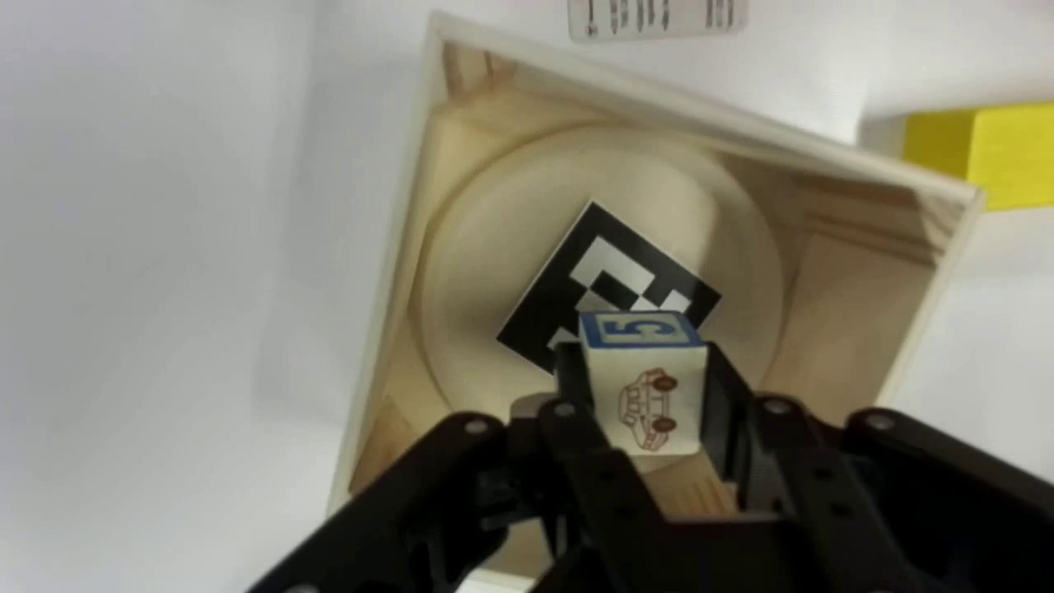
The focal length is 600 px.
**Exceeds 6.9 centimetres in width: the wooden letter cube?
[1] No
[2] Yes**
1

**Tell me the distance between the camera and the black-and-white marker.
[1] 31.2 centimetres
[2] 18.8 centimetres**
2

**Which is at a greater distance from the camera, the round pale disc or the wooden letter cube?
[1] the round pale disc
[2] the wooden letter cube**
1

